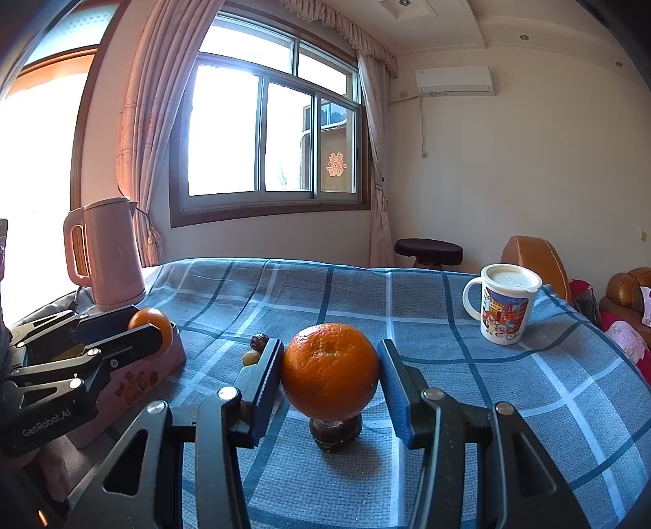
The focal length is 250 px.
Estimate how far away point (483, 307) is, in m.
0.313
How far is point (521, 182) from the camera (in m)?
1.594
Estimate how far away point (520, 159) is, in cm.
153.8
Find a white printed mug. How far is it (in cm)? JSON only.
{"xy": [507, 309], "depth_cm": 27.1}
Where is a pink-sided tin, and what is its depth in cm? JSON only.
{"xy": [134, 378], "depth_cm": 18.7}
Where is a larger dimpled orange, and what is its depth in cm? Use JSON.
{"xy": [330, 372], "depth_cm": 9.5}
